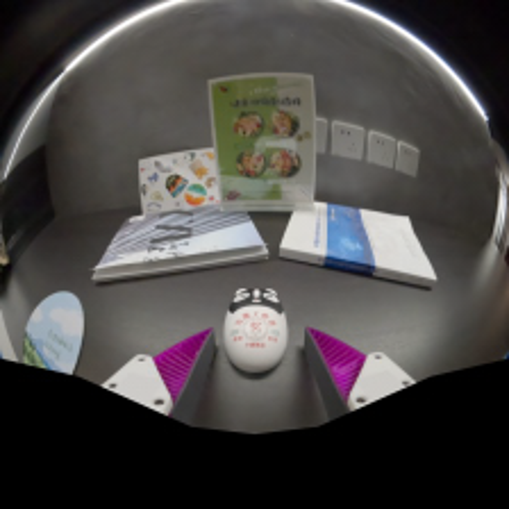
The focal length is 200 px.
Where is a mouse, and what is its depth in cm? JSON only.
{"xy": [255, 335], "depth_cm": 16.6}
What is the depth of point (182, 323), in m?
0.211
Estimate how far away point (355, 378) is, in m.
0.075
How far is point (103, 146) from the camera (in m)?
0.411
